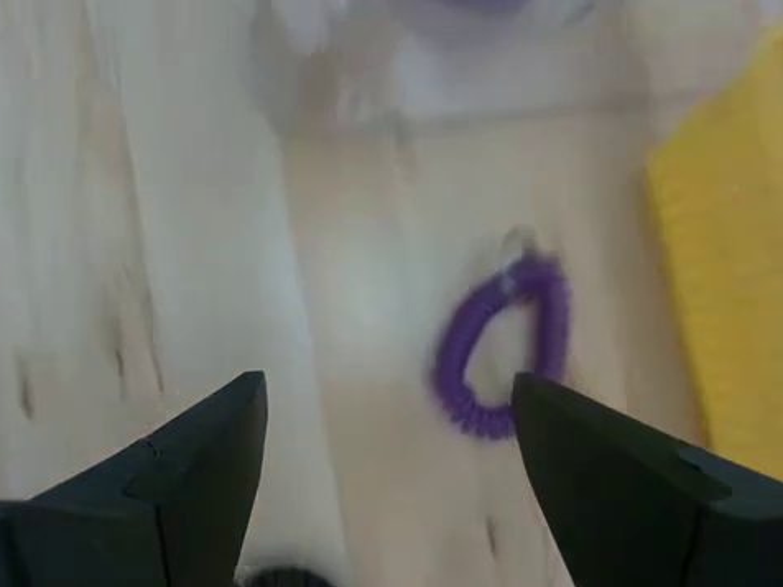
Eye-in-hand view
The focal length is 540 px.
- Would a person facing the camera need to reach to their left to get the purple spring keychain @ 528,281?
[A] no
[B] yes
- B
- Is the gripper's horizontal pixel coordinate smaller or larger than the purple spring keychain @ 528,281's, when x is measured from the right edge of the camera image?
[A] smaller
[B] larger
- B
